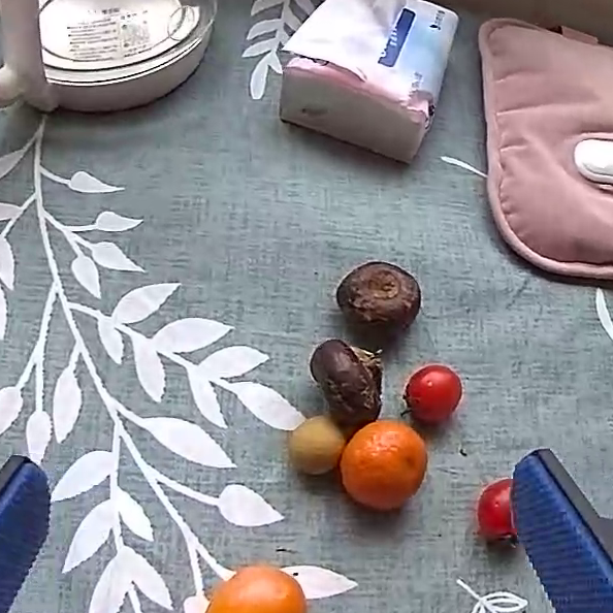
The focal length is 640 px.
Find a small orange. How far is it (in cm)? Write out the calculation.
Position in the image: (386, 458)
Endpoints: (368, 507), (397, 421)
Apparent size = √((397 − 368)² + (507 − 421)²) = 91 px
Real size ≈ 4.0 cm
Distance from the camera = focal length × real size / apparent size = 640 × 4.0 / 91 = 28.1 cm
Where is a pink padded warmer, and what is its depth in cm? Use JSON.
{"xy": [552, 90], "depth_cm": 40.5}
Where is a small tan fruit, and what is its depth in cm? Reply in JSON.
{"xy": [317, 440], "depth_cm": 27.6}
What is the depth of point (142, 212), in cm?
35.4
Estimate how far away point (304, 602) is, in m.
0.235
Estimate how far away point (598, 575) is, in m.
0.078
